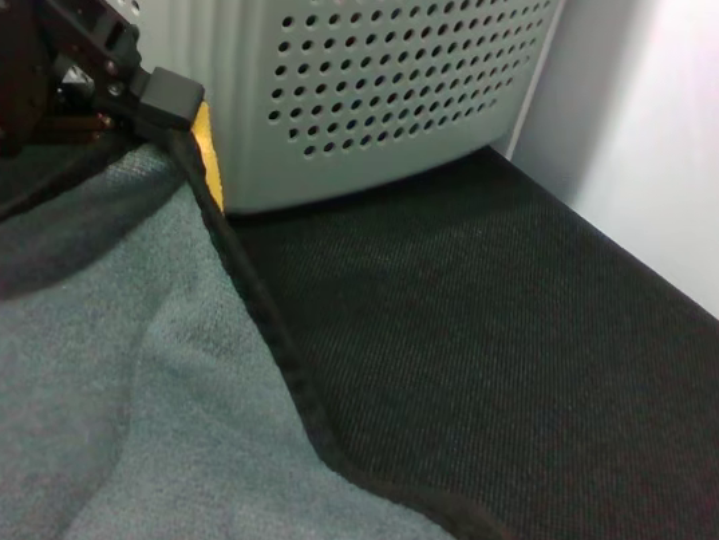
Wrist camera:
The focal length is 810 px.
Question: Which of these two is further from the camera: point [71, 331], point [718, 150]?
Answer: point [718, 150]

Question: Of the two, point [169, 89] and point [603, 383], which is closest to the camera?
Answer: point [169, 89]

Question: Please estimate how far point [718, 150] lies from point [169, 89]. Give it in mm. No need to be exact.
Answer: 268

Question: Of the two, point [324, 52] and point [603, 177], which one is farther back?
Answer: point [603, 177]

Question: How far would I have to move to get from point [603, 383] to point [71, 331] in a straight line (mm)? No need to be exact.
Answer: 202

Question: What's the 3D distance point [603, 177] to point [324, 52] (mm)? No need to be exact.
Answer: 202

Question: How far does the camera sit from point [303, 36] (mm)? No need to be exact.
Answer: 309

